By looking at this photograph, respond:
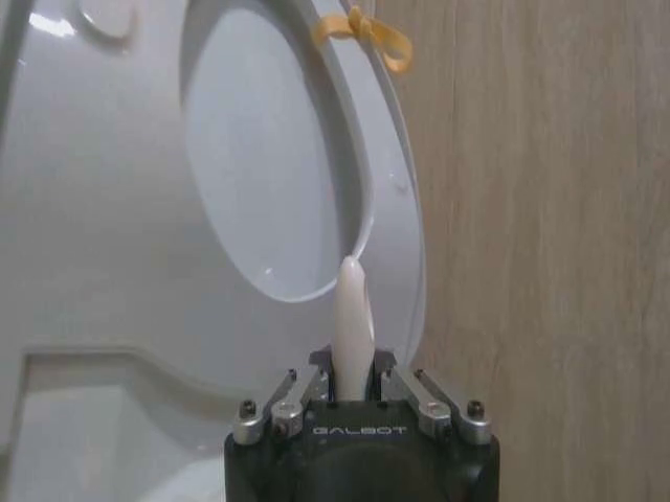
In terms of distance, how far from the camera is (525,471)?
22.08 inches

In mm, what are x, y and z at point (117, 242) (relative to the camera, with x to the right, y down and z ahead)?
(-128, -6, 199)

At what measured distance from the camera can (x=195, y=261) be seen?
0.229m

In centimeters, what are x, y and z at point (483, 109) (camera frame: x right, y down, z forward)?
(30.8, -23.0, 70.3)

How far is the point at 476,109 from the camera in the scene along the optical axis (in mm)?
712

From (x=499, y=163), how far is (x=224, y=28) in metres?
0.536

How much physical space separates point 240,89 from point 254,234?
125mm

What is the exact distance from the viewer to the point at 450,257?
714 millimetres

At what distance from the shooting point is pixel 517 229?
0.622m

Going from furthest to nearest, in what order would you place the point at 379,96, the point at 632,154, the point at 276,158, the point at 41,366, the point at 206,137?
the point at 632,154, the point at 379,96, the point at 276,158, the point at 206,137, the point at 41,366

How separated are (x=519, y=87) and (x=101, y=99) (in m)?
0.695

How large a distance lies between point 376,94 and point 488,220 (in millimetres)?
351

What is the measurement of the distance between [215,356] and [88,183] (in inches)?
4.49

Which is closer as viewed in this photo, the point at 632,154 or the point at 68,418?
the point at 68,418

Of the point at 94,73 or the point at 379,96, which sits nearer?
the point at 94,73

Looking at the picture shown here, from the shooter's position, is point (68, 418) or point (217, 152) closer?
point (68, 418)

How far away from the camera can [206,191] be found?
1.010 ft

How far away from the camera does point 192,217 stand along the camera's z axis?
23.0 centimetres

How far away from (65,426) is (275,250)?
0.195 meters

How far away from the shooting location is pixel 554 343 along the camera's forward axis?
0.556m

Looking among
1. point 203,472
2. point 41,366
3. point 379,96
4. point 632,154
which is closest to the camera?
point 41,366

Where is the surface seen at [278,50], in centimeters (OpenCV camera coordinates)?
(-6.9, -18.8, 41.1)

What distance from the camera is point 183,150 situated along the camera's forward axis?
0.759ft
